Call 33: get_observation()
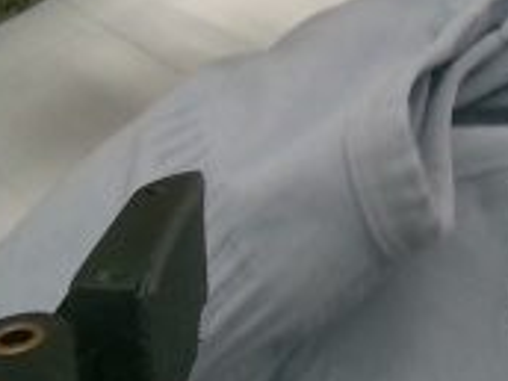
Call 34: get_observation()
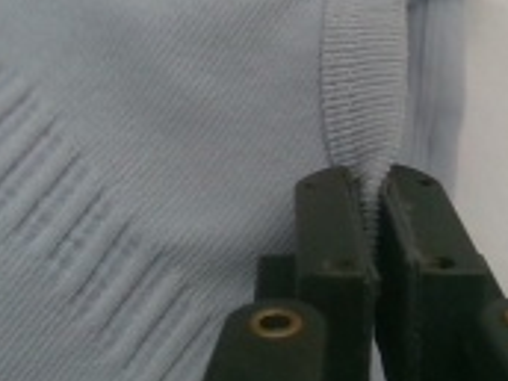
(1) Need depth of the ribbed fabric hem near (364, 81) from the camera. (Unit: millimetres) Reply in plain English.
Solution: In this image, the depth of the ribbed fabric hem near (364, 81) is roughly 136 mm.
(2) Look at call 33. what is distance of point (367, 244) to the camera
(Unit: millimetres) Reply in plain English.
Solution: Seen from the camera, point (367, 244) lies at a depth of 165 mm.
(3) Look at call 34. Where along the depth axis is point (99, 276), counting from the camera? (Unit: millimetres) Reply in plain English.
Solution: The depth of point (99, 276) is 142 mm.
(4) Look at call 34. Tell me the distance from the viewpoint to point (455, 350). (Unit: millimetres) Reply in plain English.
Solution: The distance from the camera to point (455, 350) is 76 mm.
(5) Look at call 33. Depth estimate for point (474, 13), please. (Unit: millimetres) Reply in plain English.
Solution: Seen from the camera, point (474, 13) lies at a depth of 205 mm.
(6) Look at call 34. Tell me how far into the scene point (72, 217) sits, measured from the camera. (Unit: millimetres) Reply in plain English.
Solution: The distance between the lens and point (72, 217) is 152 mm.
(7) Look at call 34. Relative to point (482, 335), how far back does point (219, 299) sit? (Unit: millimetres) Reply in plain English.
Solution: The extra depth of point (219, 299) over point (482, 335) is 69 mm.
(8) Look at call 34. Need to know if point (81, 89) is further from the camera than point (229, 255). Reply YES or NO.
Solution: YES
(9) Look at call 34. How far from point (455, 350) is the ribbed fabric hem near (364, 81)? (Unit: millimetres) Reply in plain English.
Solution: The distance of the ribbed fabric hem near (364, 81) from point (455, 350) is about 74 mm.
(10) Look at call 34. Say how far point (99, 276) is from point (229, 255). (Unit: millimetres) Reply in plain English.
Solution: Taking depth into account, point (99, 276) and point (229, 255) are 28 mm apart.
